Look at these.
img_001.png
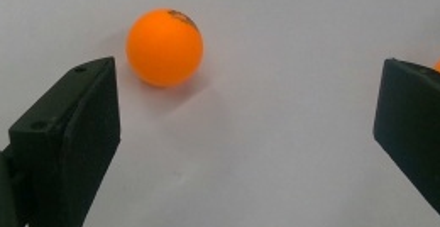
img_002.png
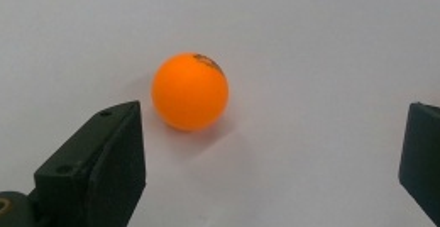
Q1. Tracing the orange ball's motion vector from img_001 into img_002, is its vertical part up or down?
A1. down

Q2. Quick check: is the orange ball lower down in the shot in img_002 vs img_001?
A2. yes

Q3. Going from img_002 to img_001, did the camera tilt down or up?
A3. down

